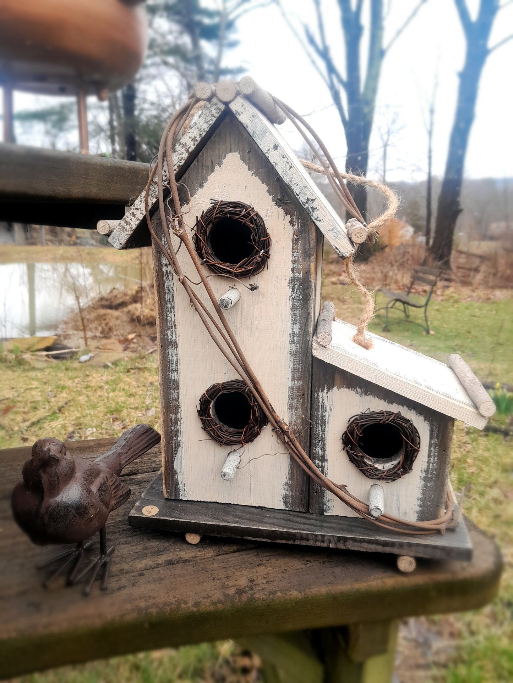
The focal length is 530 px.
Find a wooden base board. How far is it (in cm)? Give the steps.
Location: (290, 526)
Edges: (134, 507), (470, 550)
Size in the image = √((470 − 134)² + (550 − 507)²) = 339 px
Actual size ≈ 23.9 cm
Depth = focal length × actual size ÷ size in the image = 530 × 23.9 ÷ 339 = 37.4 cm
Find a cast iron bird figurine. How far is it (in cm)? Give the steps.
Location: (76, 498)
Edges: (45, 582), (137, 425)
Size in the image = √((137 − 45)² + (582 − 425)²) = 182 px
Actual size ≈ 11.1 cm
Depth = focal length × actual size ÷ size in the image = 530 × 11.1 ÷ 182 = 32.3 cm
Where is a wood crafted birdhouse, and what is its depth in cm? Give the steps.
Location: (277, 338)
Edges: (191, 123), (352, 546)
Size in the image = √((352 − 191)² + (546 − 123)²) = 453 px
Actual size ≈ 31.5 cm
Depth = focal length × actual size ÷ size in the image = 530 × 31.5 ÷ 453 = 36.9 cm
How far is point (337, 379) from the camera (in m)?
0.367
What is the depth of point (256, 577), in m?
0.351
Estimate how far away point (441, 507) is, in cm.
37.2
